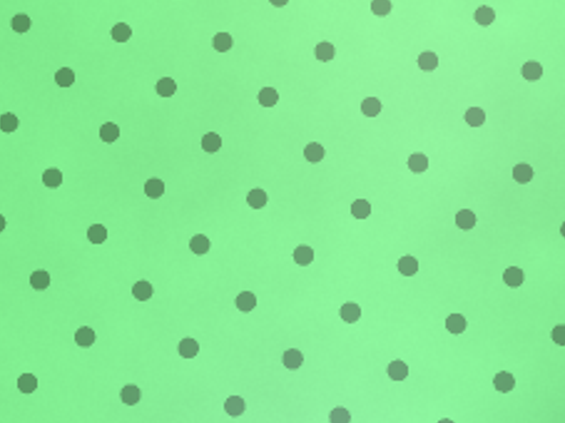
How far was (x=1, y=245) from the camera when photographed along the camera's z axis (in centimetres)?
21.3

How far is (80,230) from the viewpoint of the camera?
8.41 inches

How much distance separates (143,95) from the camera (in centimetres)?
21.9

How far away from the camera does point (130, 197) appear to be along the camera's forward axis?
0.215 m

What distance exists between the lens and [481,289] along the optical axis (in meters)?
0.211

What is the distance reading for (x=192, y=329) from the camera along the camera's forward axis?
0.689 feet

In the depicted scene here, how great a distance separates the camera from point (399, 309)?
0.691ft
